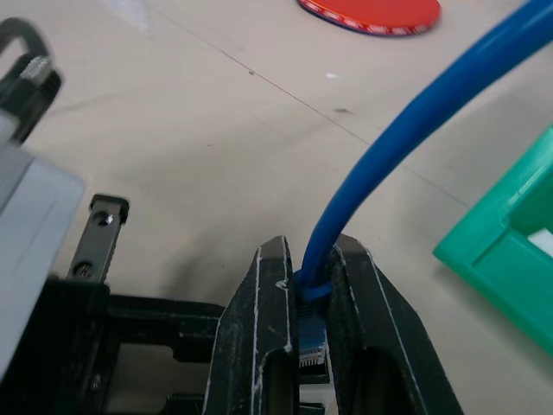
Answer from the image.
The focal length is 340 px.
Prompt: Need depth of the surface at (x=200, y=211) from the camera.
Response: 17.7 cm

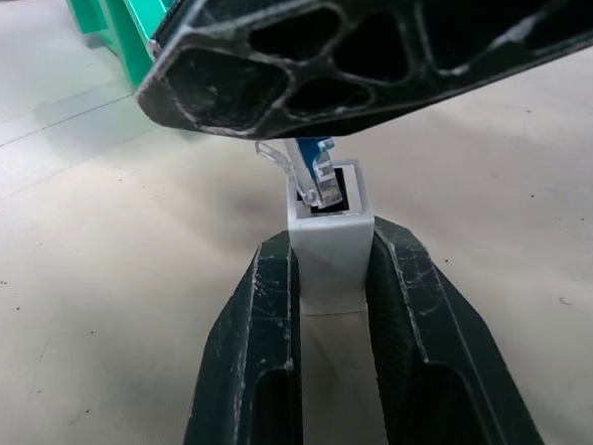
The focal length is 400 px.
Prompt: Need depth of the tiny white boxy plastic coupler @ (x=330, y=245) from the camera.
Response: 8.2 cm

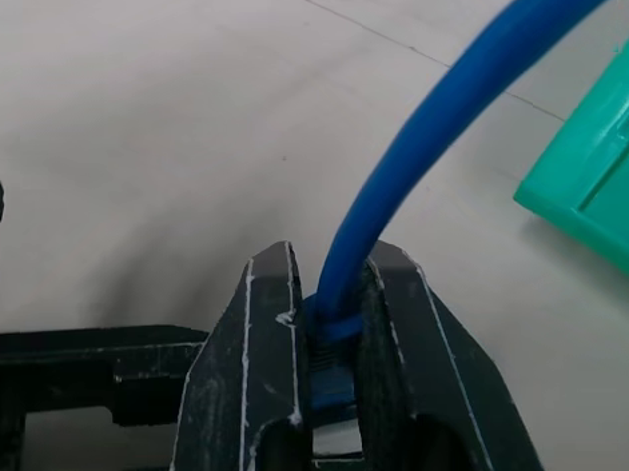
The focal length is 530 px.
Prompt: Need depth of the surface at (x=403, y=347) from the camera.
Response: 6.8 cm

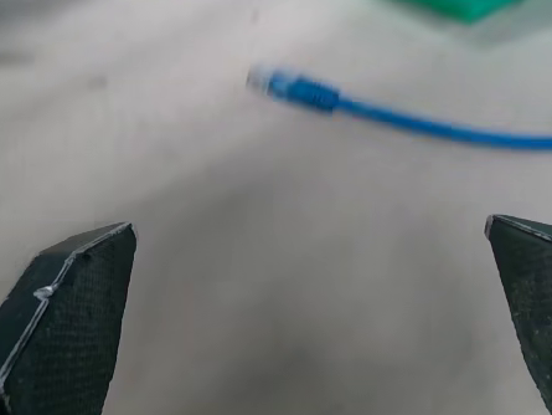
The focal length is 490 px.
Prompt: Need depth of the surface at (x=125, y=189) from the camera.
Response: 16.3 cm

